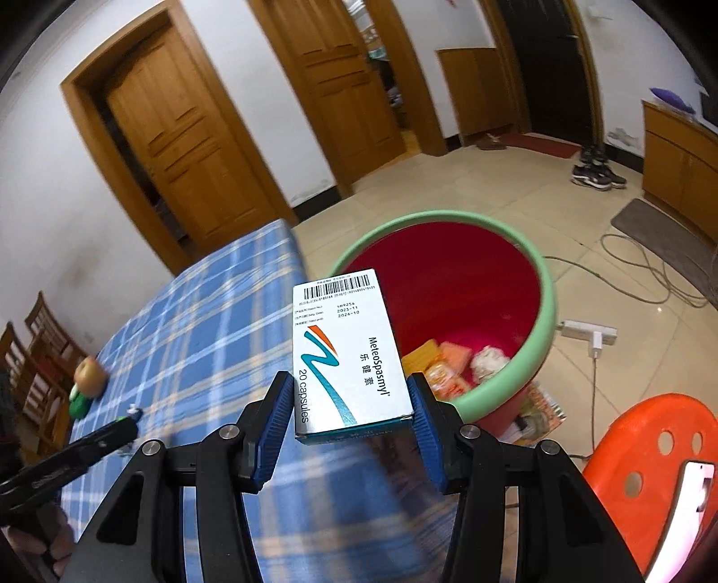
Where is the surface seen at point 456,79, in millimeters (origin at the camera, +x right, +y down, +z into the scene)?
(818, -1801, 1523)

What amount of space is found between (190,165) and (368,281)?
2.133 metres

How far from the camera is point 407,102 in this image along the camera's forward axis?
5.959 feet

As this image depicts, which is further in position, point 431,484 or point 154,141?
point 154,141

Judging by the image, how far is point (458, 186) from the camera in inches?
57.64

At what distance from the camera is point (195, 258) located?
2.094m

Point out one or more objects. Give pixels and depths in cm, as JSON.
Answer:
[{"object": "red bin", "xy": [545, 314], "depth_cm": 15.8}]

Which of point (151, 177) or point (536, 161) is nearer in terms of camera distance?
point (536, 161)

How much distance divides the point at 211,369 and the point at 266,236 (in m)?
0.243

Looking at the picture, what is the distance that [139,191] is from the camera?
1.388 m

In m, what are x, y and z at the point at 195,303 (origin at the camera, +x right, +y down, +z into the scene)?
(-0.225, -0.004, 0.352)

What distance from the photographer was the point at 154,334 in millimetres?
351

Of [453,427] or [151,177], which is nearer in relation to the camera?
[453,427]

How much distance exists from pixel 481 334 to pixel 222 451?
407 millimetres

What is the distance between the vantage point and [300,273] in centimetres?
30.5

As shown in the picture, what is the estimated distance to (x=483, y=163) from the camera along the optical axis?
5.201 feet

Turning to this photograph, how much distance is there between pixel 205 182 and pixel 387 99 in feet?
5.445

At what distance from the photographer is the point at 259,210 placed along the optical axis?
6.252 feet
